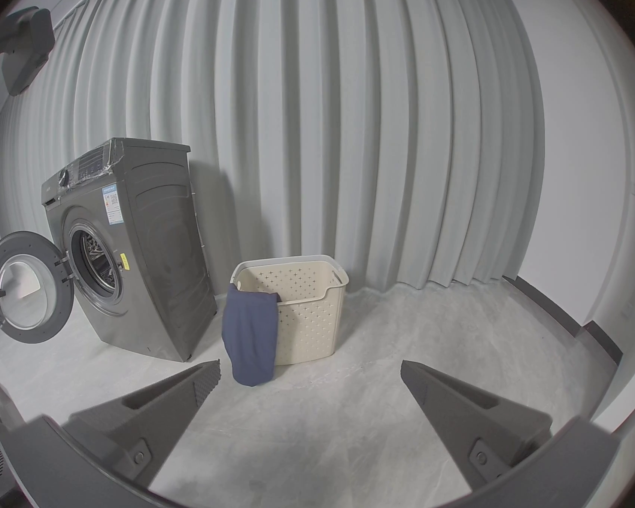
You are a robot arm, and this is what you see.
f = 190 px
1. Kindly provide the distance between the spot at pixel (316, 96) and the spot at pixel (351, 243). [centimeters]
Roughly 73.8 cm.
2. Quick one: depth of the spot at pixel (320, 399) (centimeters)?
Close to 55.3 cm.
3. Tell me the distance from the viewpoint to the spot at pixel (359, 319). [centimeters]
Estimated at 94.6 cm.
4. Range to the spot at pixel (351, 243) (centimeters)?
Roughly 103.6 cm.
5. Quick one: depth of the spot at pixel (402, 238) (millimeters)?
The camera is 1081 mm from the spot at pixel (402, 238).
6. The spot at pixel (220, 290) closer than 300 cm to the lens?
Yes
